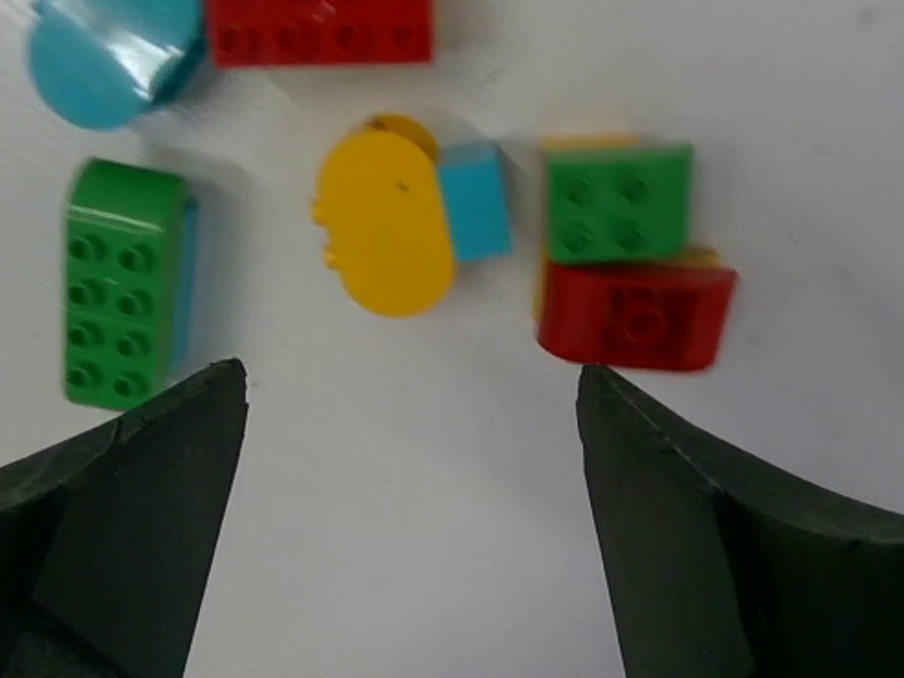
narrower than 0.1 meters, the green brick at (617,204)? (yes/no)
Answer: Yes.
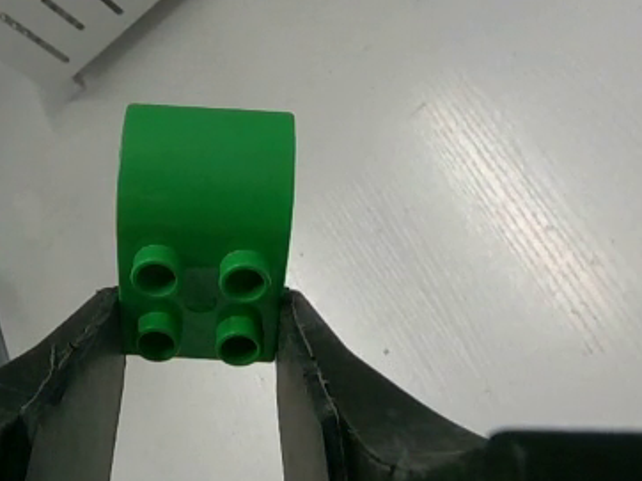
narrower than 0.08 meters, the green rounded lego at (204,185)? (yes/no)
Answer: Yes.
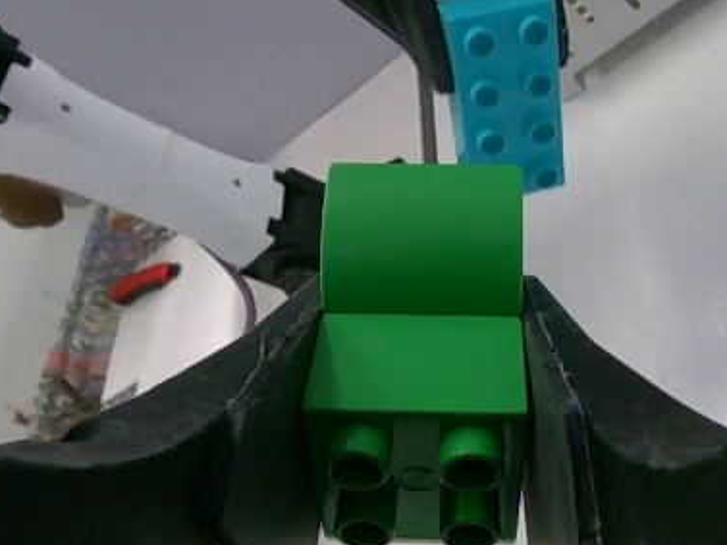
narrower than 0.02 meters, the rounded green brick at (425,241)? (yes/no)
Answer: No.
